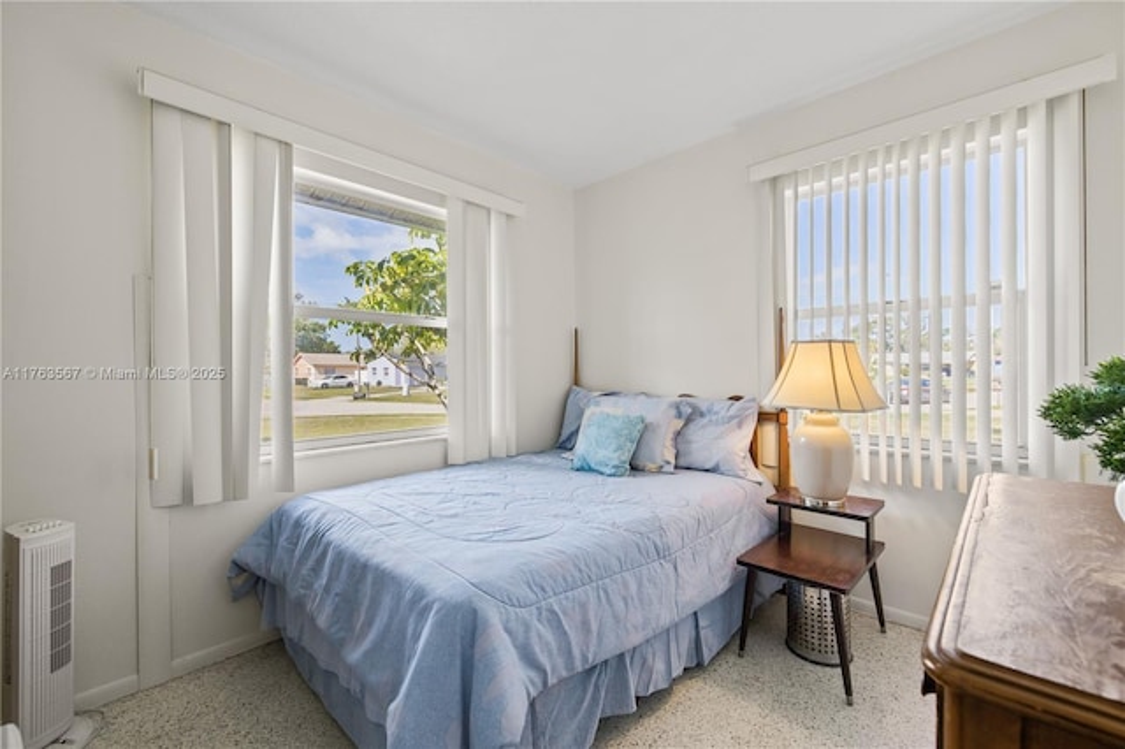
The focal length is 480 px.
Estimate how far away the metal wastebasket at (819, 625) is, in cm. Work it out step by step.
Edges: (818, 589), (819, 666)
Actual size ≈ 31.9 cm
Apparent size = √((819 - 818)² + (666 - 589)²) = 77 px
Distance = focal length · actual size / apparent size = 480 · 31.9 / 77 = 198.9 cm
